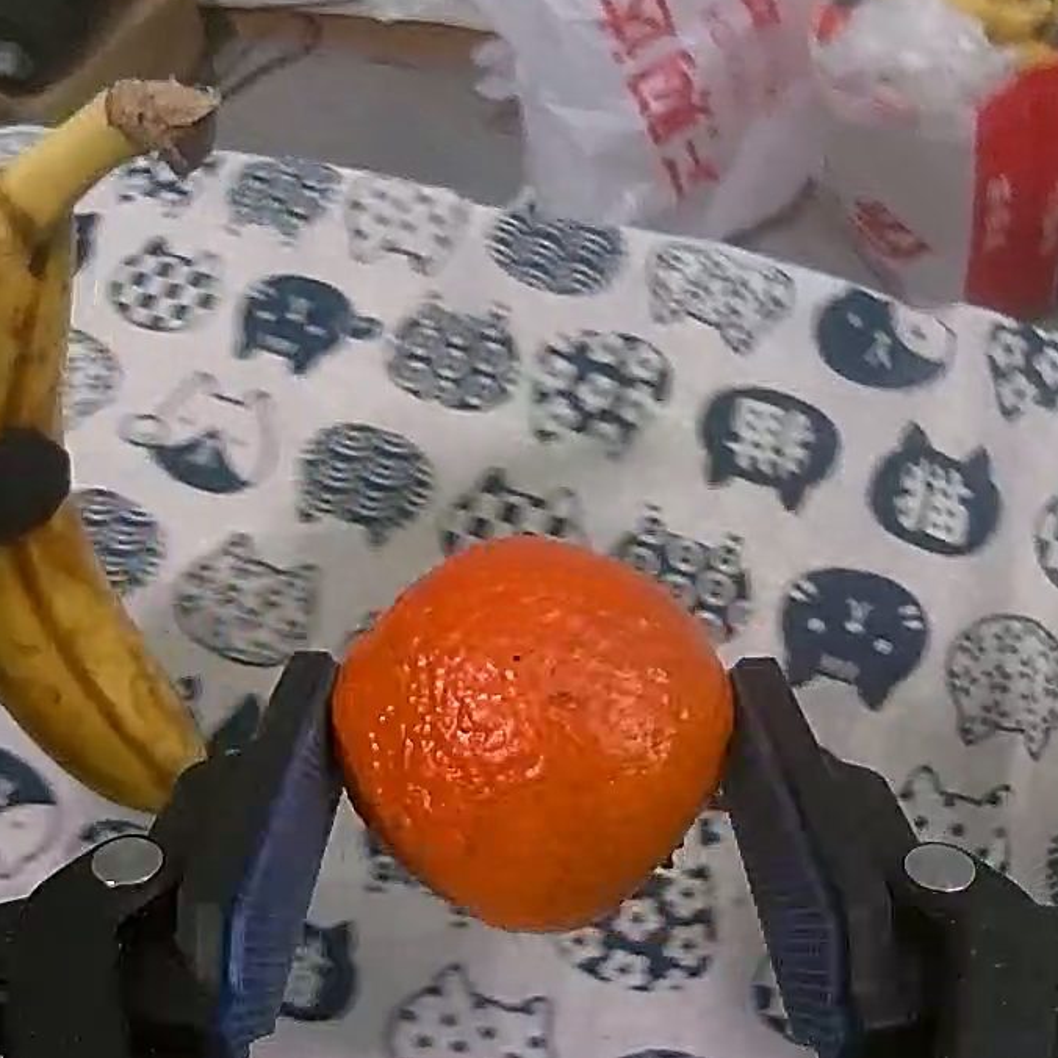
distance from camera to the orange located at (531, 717) (centimetres): 9.6
the orange located at (531, 717) real width (centimetres): 4.2
camera depth of the banana located at (43, 626) (centimetres): 16.6
